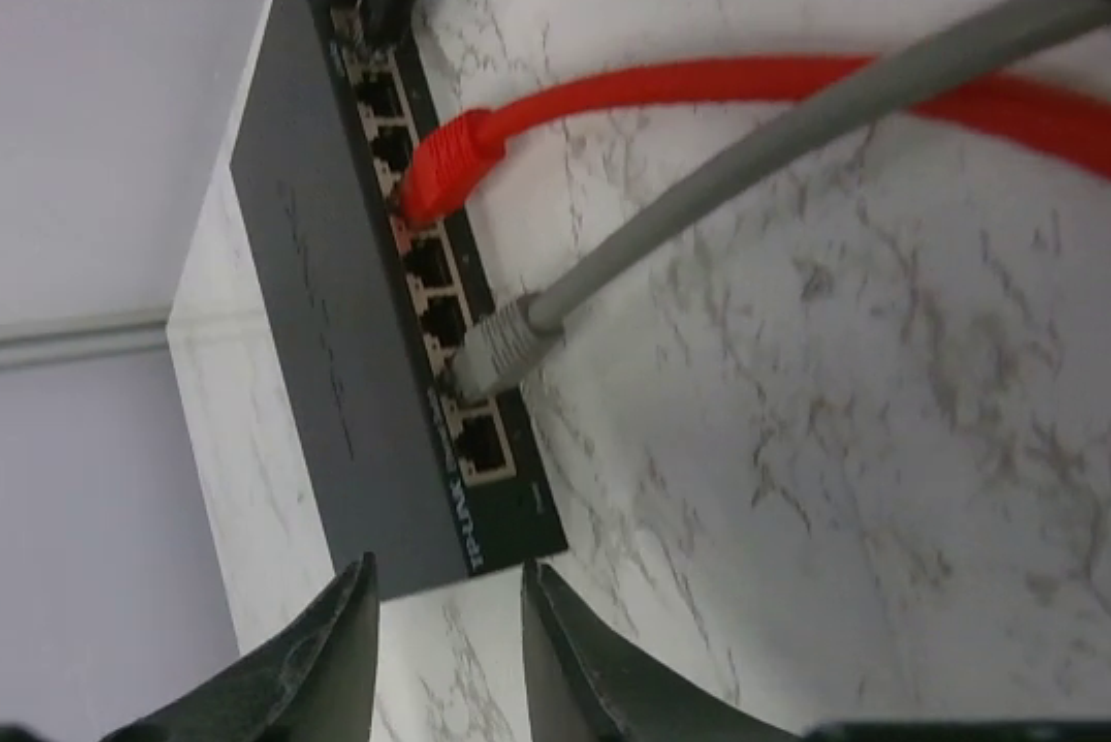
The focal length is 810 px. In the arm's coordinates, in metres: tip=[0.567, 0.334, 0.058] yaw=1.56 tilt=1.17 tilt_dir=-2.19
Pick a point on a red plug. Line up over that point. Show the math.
Red plug: at (455, 156)
Going straight down, the gripper lands at: (616, 540)
Offset right in the image ~ -0.032 m
Offset up in the image ~ 0.075 m
Image right, in the arm's axes = (cos(yaw), sin(yaw)) = (cos(1.56), sin(1.56)) = (0.011, 1.000)
Image up, in the arm's axes = (-sin(yaw), cos(yaw)) = (-1.000, 0.011)
Move = offset right * image right + offset up * image up = -0.032 * (0.011, 1.000) + 0.075 * (-1.000, 0.011) = (-0.075, -0.031) m
Goal = tip + move = (0.567, 0.334) + (-0.075, -0.031) = (0.492, 0.303) m
Distance to move = sqrt((-0.075)**2 + (-0.031)**2) = 0.081 m
Lined up already (within 0.02 m)? 0.081 >= 0.02, so no
